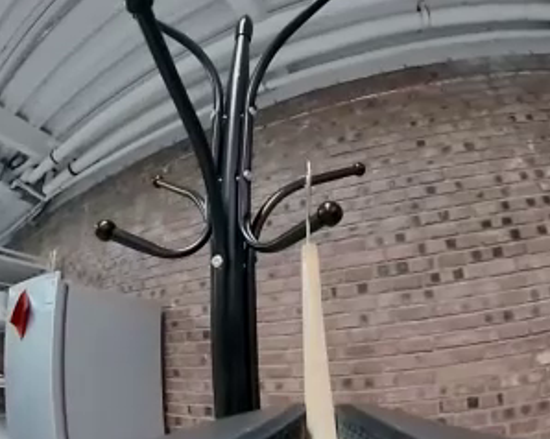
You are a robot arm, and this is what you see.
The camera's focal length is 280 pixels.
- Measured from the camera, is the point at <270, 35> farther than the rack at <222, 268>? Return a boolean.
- true
